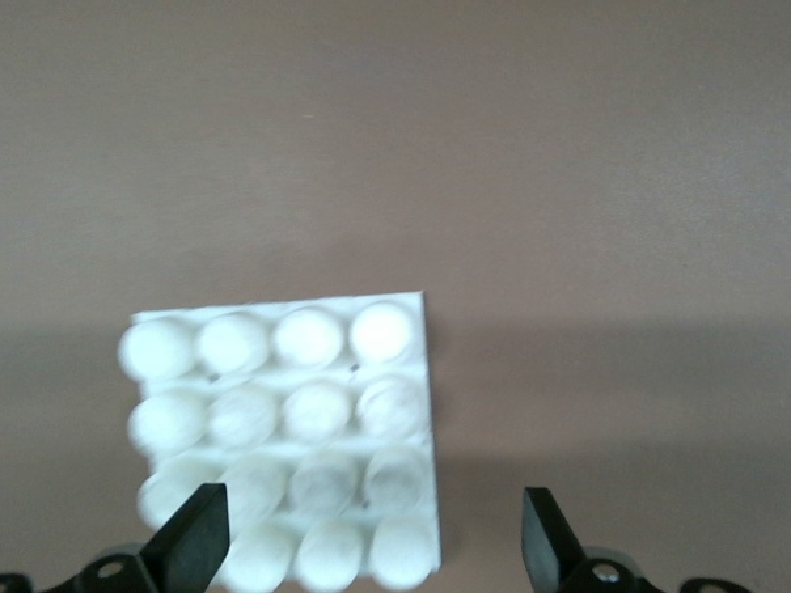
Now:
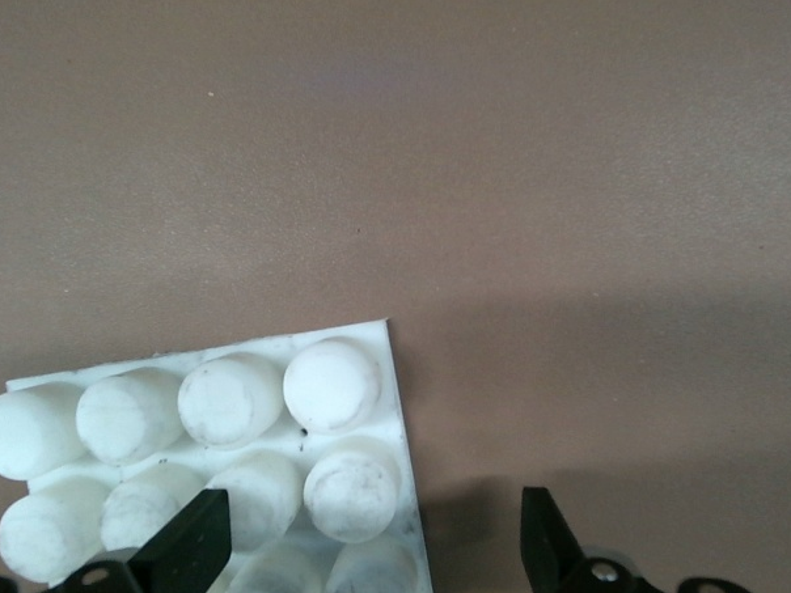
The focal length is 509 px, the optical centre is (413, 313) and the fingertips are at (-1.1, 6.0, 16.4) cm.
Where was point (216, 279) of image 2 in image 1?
[298, 252]
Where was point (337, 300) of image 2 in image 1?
[387, 275]
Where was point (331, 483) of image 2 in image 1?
[380, 400]
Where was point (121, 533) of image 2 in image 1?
[226, 424]
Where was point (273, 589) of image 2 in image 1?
[328, 473]
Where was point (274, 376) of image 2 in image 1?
[340, 325]
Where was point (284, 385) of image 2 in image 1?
[352, 330]
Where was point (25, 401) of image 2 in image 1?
[160, 327]
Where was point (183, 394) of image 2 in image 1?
[281, 330]
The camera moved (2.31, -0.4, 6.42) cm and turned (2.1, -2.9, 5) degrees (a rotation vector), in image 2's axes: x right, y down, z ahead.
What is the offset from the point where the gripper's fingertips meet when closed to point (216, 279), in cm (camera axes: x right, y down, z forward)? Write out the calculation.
Same point in image 1: (298, 252)
Lens distortion: small
Without the rotation = (298, 252) rotated by (-2.1, 2.9, -5) degrees = (321, 280)
Disparity in x = 321 - 216 = 105 px
Pixels from centre = 321 - 413 = -92 px
Depth = (focal length * move right - pixels from centre * move ahead) / disparity = (509 * 2.31 - (-92) * 6.42) / 105 = (1175.79 - (-590.64)) / 105 = 1766.43 / 105 = 16.8 cm
Right of the camera = (x - centre x) * depth / focal length = (216 - 413) * 16.8 / 509 = -6.5 cm
Down from the camera = (y - centre y) * depth / focal length = (279 - 313) * 16.8 / 509 = -1.1 cm
From the fingertips = (right, down, depth) - fingertips = (-6.5, -1.1, 16.8) - (-1.1, 6.0, 16.4) = (-5.4, -7.1, 0.4) cm
Between the fingers? no
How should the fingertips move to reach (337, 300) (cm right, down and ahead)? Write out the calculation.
Same point in image 1: (387, 275)
Lens distortion: small
Without the rotation = (387, 275) rotated by (-2.1, 2.9, -5) degrees = (410, 295)
Disparity in x = 410 - 337 = 73 px
Pixels from centre = 410 - 413 = -3 px
Depth = (focal length * move right - pixels from centre * move ahead) / disparity = (509 * 2.31 - (-3) * 6.42) / 73 = (1175.79 - (-19.26)) / 73 = 1195.05 / 73 = 16.4 cm
Right of the camera = (x - centre x) * depth / focal length = (337 - 413) * 16.4 / 509 = -2.4 cm
Down from the camera = (y - centre y) * depth / focal length = (300 - 313) * 16.4 / 509 = -0.4 cm
From the fingertips = (right, down, depth) - fingertips = (-2.4, -0.4, 16.4) - (-1.1, 6.0, 16.4) = (-1.3, -6.4, 0.0) cm
Between the fingers? no
